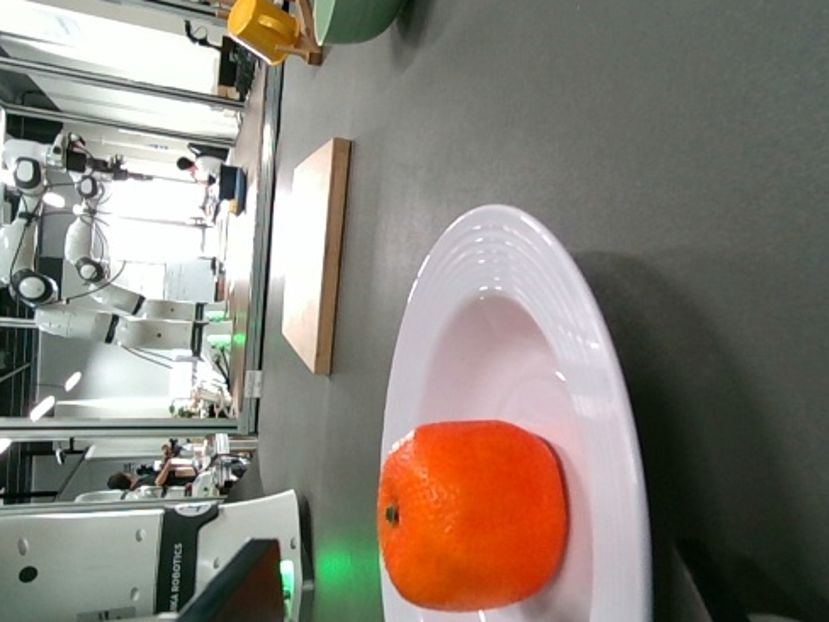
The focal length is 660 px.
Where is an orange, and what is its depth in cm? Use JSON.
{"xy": [473, 515], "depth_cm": 20.7}
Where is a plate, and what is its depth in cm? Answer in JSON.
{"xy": [503, 340], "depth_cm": 26.4}
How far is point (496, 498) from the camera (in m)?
0.212
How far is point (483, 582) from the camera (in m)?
0.210
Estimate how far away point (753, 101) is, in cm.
17.0
